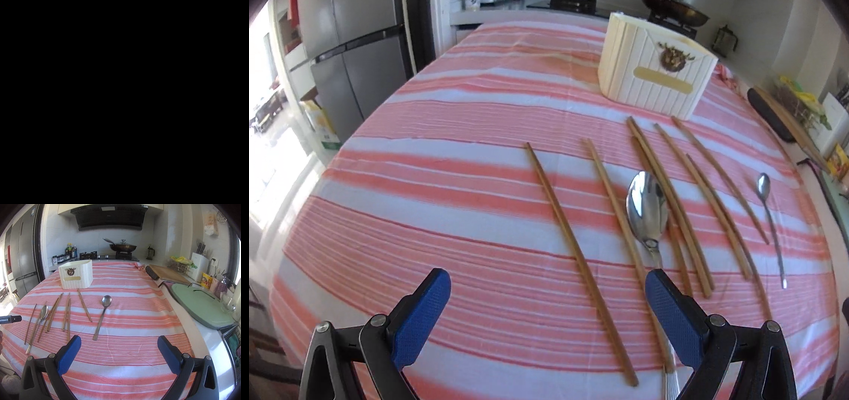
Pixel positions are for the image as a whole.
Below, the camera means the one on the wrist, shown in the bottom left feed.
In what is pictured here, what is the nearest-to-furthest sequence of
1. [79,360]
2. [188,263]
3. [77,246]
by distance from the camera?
[79,360]
[188,263]
[77,246]

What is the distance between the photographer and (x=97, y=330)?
241 mm

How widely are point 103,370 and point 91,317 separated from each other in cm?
16.7

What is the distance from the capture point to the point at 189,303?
0.24 meters

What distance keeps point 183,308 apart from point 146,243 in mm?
1275

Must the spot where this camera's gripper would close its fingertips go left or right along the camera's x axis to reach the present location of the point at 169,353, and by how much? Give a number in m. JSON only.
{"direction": "right", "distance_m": 0.051}

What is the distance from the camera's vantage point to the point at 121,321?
10.74 inches

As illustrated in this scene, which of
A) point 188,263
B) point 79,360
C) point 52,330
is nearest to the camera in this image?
point 79,360

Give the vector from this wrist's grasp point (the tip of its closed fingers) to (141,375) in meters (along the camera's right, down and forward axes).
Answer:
(0.045, 0.099, 0.017)

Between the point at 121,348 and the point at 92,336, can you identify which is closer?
the point at 121,348

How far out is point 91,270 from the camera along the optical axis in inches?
17.16

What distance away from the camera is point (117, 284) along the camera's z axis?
470mm

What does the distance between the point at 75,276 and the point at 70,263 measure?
0.15 metres

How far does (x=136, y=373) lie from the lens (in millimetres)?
151

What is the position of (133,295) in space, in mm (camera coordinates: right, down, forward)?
(63, -54, 387)

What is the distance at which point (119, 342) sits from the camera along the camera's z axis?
0.702 ft

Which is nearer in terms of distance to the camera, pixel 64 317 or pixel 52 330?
pixel 52 330

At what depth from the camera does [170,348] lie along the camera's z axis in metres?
0.08

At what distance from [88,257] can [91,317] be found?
0.95 metres

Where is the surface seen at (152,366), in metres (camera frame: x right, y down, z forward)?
(0.074, 0.126, 0.162)

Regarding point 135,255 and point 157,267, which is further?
point 135,255

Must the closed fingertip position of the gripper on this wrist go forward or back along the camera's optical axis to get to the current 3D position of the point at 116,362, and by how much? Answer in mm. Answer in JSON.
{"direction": "forward", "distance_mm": 43}

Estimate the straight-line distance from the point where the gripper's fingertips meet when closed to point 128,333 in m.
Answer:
0.12

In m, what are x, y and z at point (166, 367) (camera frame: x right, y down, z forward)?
(0.105, 0.132, 0.155)

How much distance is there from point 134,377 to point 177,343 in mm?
146

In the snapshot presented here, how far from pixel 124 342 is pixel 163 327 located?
0.415ft

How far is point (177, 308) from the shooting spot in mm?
270
